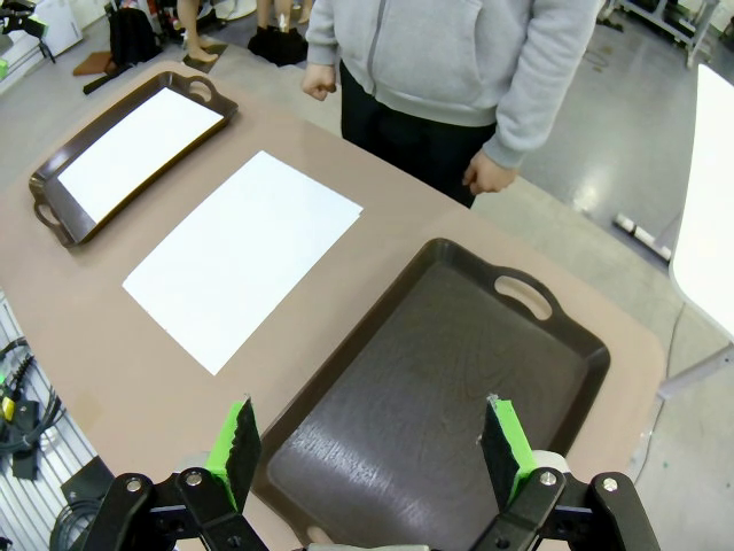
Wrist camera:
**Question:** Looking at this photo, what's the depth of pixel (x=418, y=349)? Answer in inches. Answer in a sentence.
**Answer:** Its depth is about 17.9 inches.

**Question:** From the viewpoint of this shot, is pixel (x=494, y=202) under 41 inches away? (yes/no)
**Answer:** No

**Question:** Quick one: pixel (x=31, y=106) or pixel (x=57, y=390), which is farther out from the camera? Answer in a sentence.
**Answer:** Pixel (x=31, y=106) is further.

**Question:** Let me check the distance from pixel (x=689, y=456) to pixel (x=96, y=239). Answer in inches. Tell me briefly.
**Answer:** ~68.8 inches

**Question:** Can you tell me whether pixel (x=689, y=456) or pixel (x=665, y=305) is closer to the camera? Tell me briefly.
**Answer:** Going with pixel (x=689, y=456).

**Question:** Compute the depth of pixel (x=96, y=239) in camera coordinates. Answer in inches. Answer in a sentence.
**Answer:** Its depth is about 20.7 inches.

